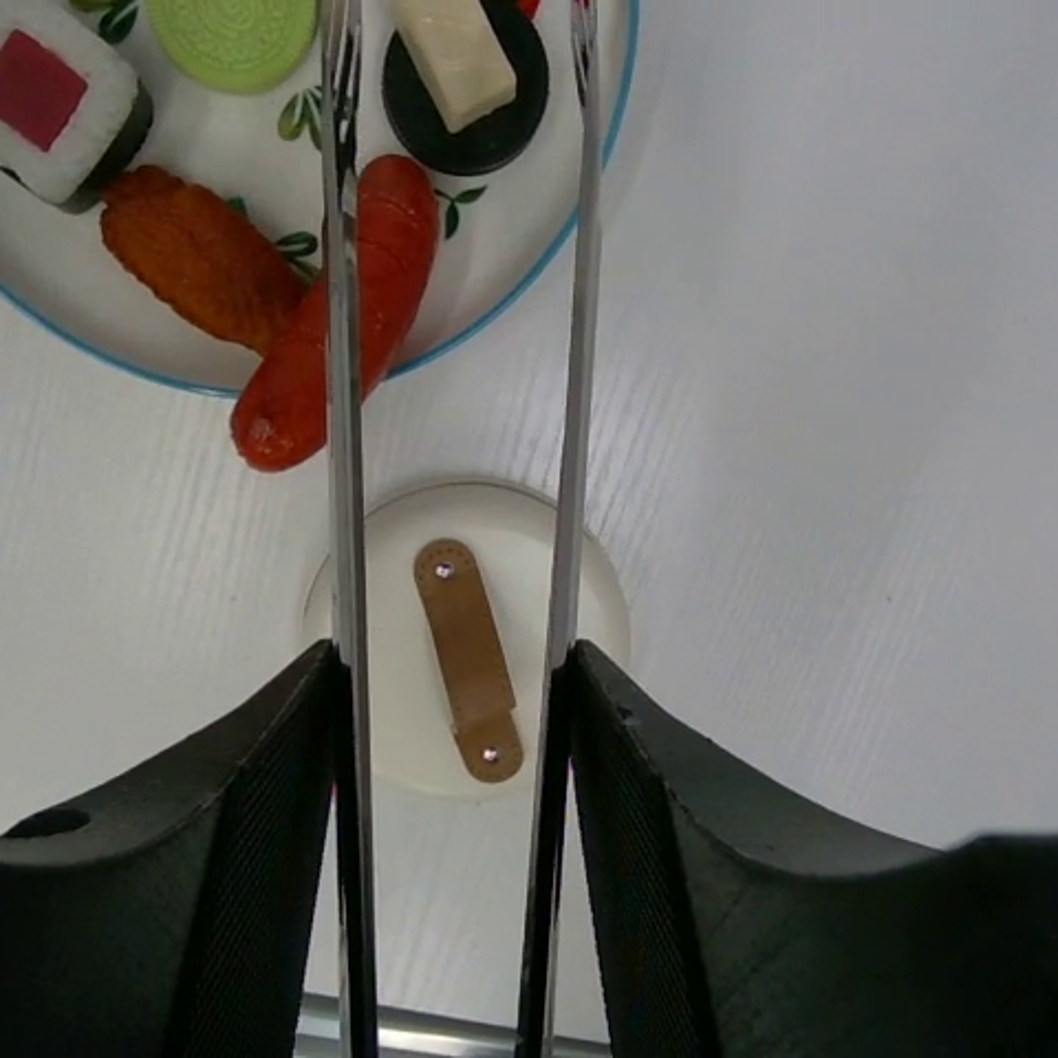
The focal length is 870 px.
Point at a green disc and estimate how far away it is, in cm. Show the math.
Location: (239, 45)
Endpoints: (164, 47), (309, 47)
Span in the image = 309 − 164 = 145 px
True span ≈ 3.9 cm
Depth = focal length × true span ÷ span in the image = 870 × 3.9 ÷ 145 = 23.4 cm
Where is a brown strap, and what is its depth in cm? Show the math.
Location: (444, 567)
Endpoints: (441, 667), (503, 652)
Span in the image = √((503 − 441)² + (667 − 652)²) = 64 px
True span ≈ 1.9 cm
Depth = focal length × true span ÷ span in the image = 870 × 1.9 ÷ 64 = 25.8 cm
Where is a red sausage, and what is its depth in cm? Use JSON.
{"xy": [278, 417], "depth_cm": 22.0}
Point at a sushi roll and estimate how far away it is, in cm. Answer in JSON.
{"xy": [27, 89], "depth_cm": 21.1}
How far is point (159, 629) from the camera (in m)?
0.282
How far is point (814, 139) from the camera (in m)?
0.263
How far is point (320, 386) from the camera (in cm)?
22.2
